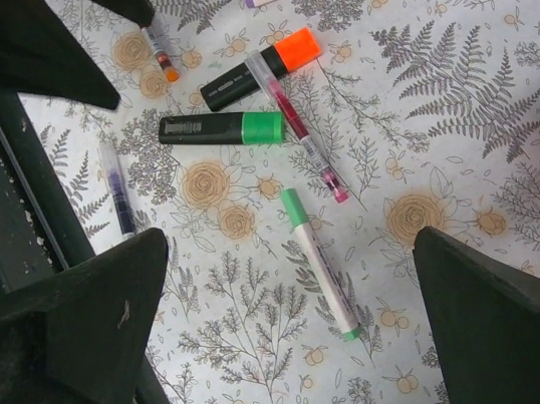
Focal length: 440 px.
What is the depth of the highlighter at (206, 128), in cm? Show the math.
Real span ≈ 10.6 cm
Opposite edges: (159, 128), (283, 128)
Apparent span = 283 - 159 = 124 px
Depth = focal length × real span / apparent span = 440 × 10.6 / 124 = 37.6 cm
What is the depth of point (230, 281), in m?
0.34
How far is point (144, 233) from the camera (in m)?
0.13
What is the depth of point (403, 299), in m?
0.33
